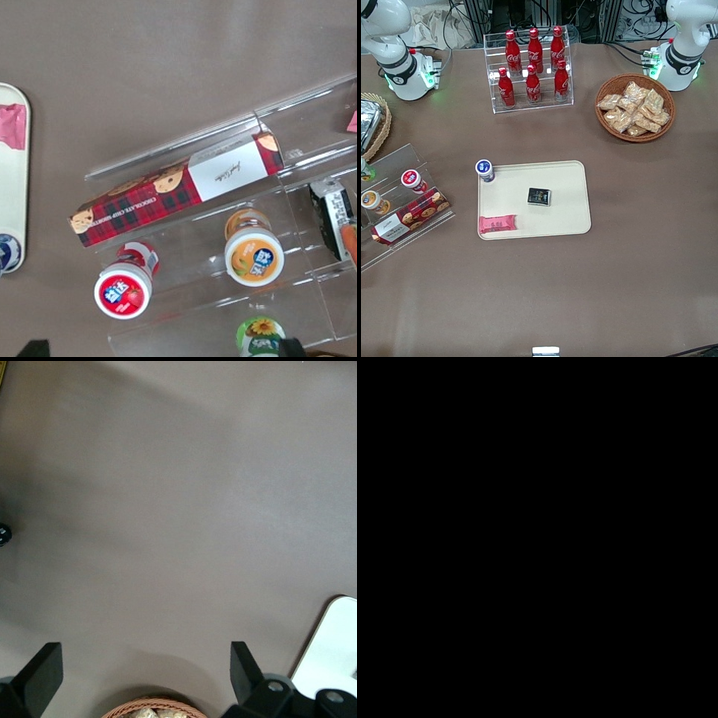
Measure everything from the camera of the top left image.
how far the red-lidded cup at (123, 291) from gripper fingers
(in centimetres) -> 23.5 centimetres
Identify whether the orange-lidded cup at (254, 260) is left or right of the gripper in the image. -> right
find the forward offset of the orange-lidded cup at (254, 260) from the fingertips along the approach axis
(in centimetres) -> 20.8 centimetres
